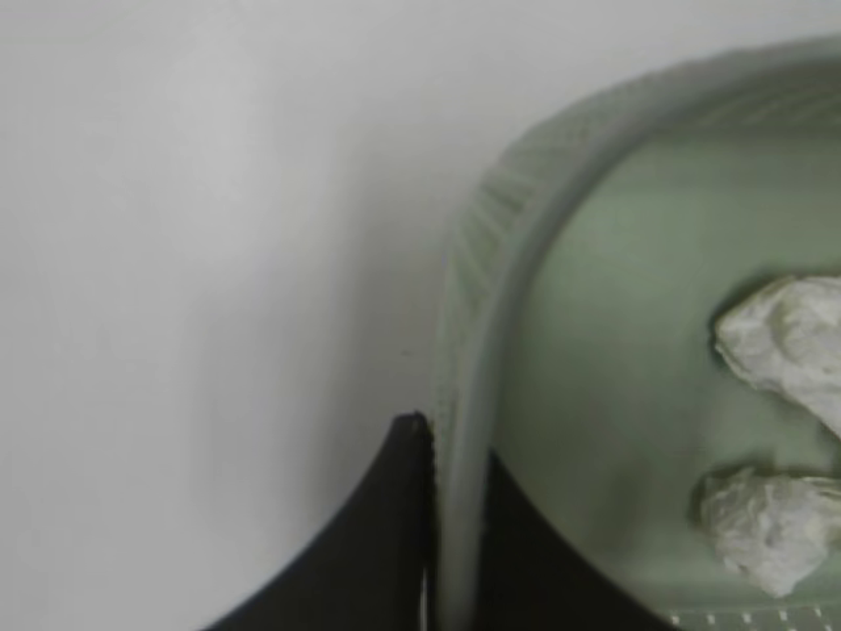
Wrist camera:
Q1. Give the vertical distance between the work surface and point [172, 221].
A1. It's 0.0 centimeters up.

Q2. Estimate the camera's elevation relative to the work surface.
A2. The camera is at 21.2 centimeters.

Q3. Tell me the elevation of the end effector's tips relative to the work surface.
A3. The drop is 10.1 centimeters.

